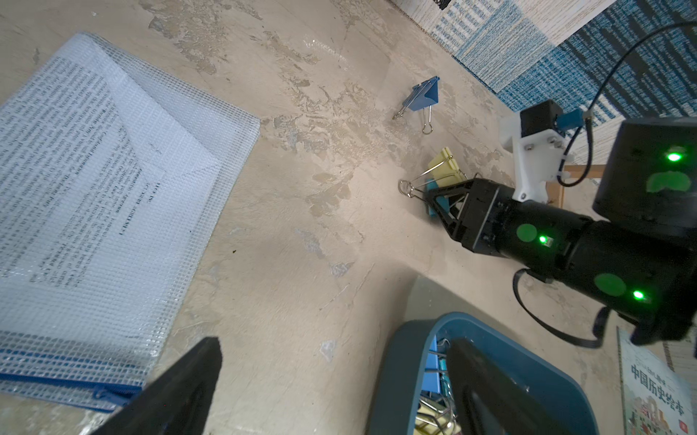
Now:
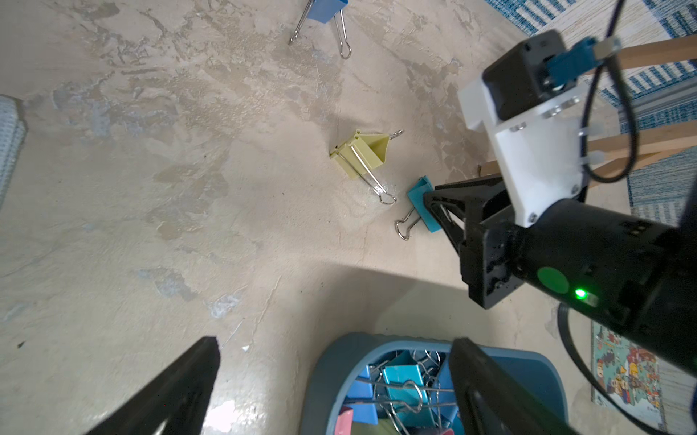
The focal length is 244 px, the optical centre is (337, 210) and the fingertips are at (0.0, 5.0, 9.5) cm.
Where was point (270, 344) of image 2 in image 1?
[363, 309]
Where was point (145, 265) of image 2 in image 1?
[300, 227]
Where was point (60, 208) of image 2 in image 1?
[266, 180]
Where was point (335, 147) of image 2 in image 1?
[414, 187]
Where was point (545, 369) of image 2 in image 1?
[572, 388]
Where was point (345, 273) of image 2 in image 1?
[416, 276]
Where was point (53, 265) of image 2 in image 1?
[257, 210]
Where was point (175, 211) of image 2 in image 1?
[320, 200]
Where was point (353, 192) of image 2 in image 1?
[424, 221]
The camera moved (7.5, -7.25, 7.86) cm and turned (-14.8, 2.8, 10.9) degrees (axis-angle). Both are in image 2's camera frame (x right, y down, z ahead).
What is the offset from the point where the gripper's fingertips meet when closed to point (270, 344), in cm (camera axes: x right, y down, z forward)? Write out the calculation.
Same point in image 1: (363, 309)
Lens distortion: small
With the camera's turn undone = (363, 309) rotated by (14.8, -2.8, -10.9) degrees = (361, 236)
Disparity in y = 236 − 344 = -108 px
Pixels from centre = 236 − 210 = 26 px
Depth = (focal length × move down − pixels from centre × move ahead) / disparity = (244 × (-7.25) − 26 × 7.86) / (-108) = (-1769 − 204.36) / (-108) = -1973.36 / (-108) = 18.3 cm
Right of the camera ≈ -5.0 cm
Down from the camera ≈ 9.5 cm
Offset = (right, down, depth) − fingertips = (-5.0, 9.5, 18.3) − (0.0, 5.0, 9.5) = (-5.0, 4.5, 8.8) cm
Would the fingertips close on that exact spot? no
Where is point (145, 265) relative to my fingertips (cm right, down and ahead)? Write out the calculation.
Same point in image 1: (300, 227)
Lens distortion: small
With the camera's turn undone = (300, 227) rotated by (14.8, -2.8, -10.9) degrees = (285, 172)
Disparity in x = 285 − 145 = 140 px
Pixels from centre = 285 − 337 = -52 px
Depth = (focal length × move right − pixels from centre × move ahead) / disparity = (244 × 7.5 − (-52) × 7.86) / 140 = (1830 − (-408.72)) / 140 = 2238.72 / 140 = 16.0 cm
Right of the camera ≈ -12.6 cm
Down from the camera ≈ 3.4 cm
Offset = (right, down, depth) − fingertips = (-12.6, 3.4, 16.0) − (0.0, 5.0, 9.5) = (-12.6, -1.6, 6.5) cm
Would the fingertips close on that exact spot? no
